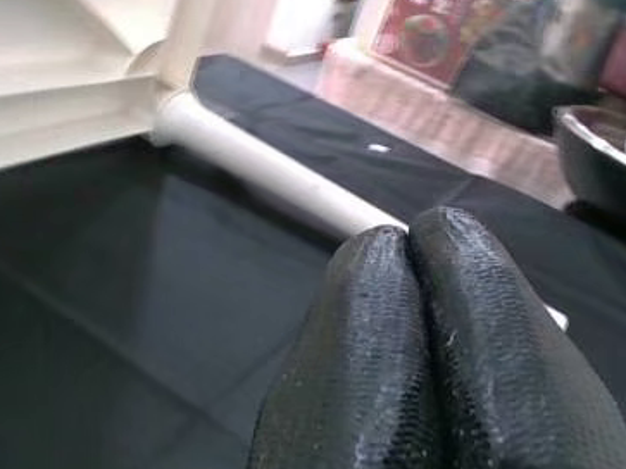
Distance, the spot at pixel x=540, y=90 to the spot at pixel x=457, y=269? Give it in centimetres.

Around 107.5 cm

Distance, the spot at pixel x=221, y=78 to the spot at pixel x=487, y=307? Give it in centimetres.

Around 78.9 cm

Distance, the spot at pixel x=237, y=362 to the spot at pixel x=283, y=200? Give it in centimetres.

Around 19.4 cm

How far is the spot at pixel x=540, y=90 from where the picture was taken? Give it in centimetres.

Around 107.0 cm

